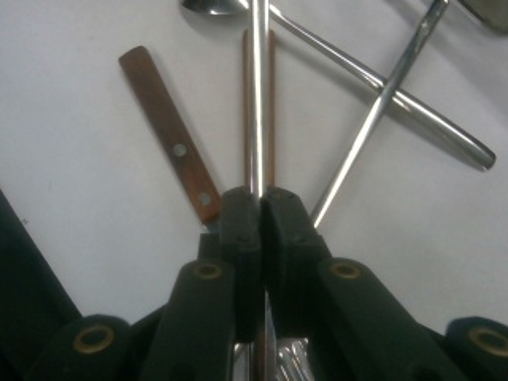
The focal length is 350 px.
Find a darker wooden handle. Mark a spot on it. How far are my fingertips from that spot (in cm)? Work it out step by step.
Where the fingertips would meet: pixel (253, 211), depth ≈ 11.2 cm
Darker wooden handle: pixel (137, 62), depth ≈ 17.5 cm
Forward = object depth - fingertip depth = 17.5 - 11.2 = 6.3 cm
Right of the fingertips ≈ -5.4 cm
Down from the fingertips ≈ -7.2 cm
Straight-line distance = √(forward² + right² + down²) = √(6.3² + (-5.4)² + (-7.2)²) = 11.0 cm
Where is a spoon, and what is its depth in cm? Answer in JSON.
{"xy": [464, 143], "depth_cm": 16.1}
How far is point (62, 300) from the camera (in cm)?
20.2
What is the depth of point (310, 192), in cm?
16.7
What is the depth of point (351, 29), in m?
0.18
